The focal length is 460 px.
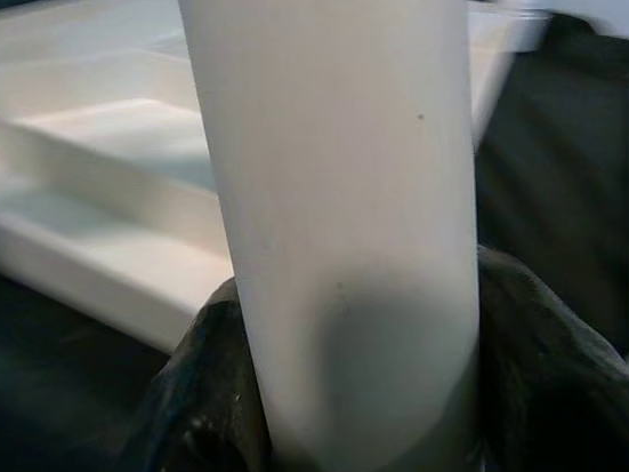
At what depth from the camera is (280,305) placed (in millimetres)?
62

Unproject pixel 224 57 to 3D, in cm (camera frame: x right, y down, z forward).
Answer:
(-1.1, -2.2, 5.7)

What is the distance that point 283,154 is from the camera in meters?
0.057

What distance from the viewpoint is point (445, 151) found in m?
0.060

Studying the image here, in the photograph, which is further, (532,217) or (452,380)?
(532,217)

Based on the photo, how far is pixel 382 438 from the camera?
0.210 feet

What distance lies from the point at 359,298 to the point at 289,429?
0.077ft

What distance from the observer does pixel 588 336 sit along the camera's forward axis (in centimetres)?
6.1

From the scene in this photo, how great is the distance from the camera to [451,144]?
0.197ft

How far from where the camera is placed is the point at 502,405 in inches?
2.45

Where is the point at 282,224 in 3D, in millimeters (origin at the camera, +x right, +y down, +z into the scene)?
(-4, -1, 59)

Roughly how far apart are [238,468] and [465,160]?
0.050 meters

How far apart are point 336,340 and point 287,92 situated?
3.2 centimetres

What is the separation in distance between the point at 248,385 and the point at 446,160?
0.040 m

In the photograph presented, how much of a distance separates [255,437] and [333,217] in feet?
0.107

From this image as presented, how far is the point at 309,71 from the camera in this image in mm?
54

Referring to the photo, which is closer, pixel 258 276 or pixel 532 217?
pixel 258 276

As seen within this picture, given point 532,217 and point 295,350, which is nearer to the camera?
point 295,350

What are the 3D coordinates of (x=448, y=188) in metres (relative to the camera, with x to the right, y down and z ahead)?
(0.017, -0.006, 0.060)

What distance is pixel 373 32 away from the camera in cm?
5.3
